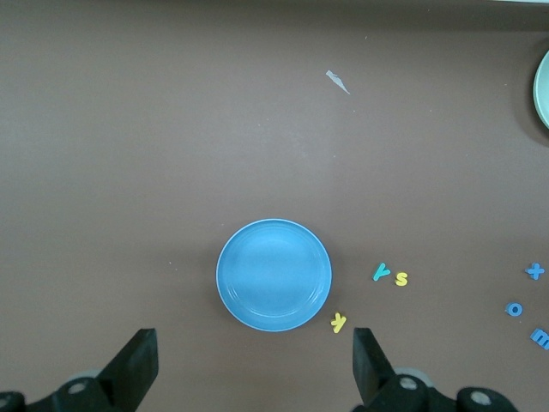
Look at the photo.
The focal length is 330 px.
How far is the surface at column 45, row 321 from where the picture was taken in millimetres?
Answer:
597
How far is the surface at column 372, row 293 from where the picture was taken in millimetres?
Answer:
599
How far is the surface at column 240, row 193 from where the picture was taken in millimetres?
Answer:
583
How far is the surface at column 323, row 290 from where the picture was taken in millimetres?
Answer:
576
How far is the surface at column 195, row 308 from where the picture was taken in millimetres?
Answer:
598
